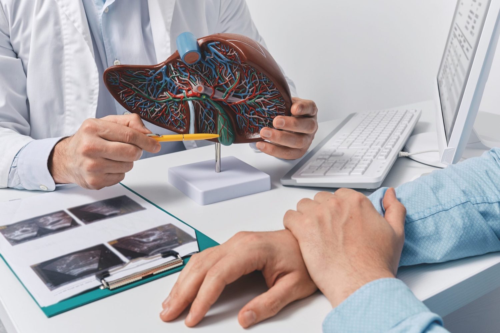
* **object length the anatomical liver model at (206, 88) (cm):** 21.3
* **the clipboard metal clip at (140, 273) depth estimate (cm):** 61.2
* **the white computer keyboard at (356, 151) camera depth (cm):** 87.3
